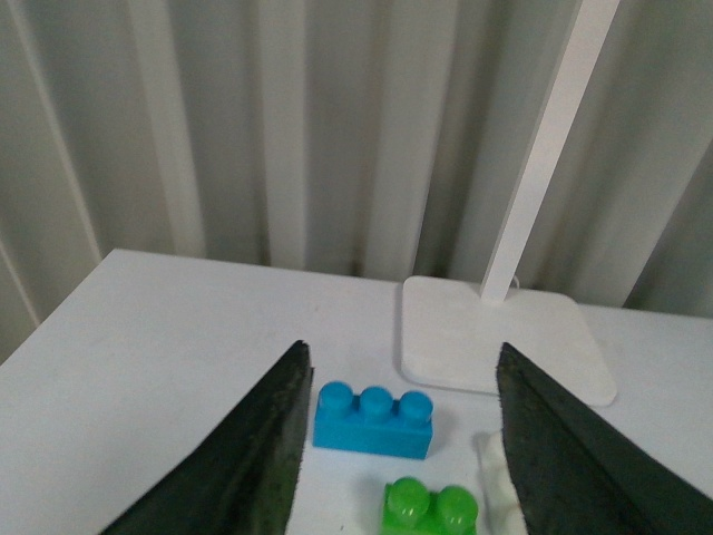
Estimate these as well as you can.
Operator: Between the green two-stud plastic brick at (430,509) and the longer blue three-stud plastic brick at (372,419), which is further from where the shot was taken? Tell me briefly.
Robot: The longer blue three-stud plastic brick, I'd say.
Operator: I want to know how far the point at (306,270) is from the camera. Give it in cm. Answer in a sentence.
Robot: I'd estimate 65 centimetres.
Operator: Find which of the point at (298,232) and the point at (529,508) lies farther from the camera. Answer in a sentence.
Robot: The more distant is the point at (298,232).
